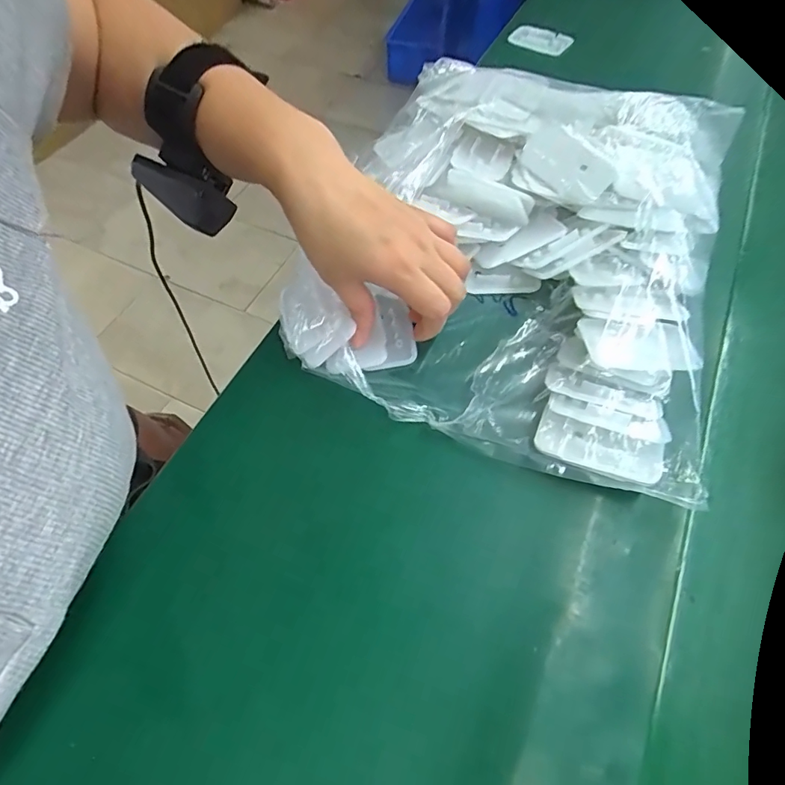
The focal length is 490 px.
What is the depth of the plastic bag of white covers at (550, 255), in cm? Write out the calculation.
Endpoints: (280, 299), (704, 363)
Actual size ≈ 29.9 cm
Apparent size = √((704 - 280)² + (363 - 299)²) = 429 px
Depth = focal length · actual size / apparent size = 490 · 29.9 / 429 = 34.2 cm
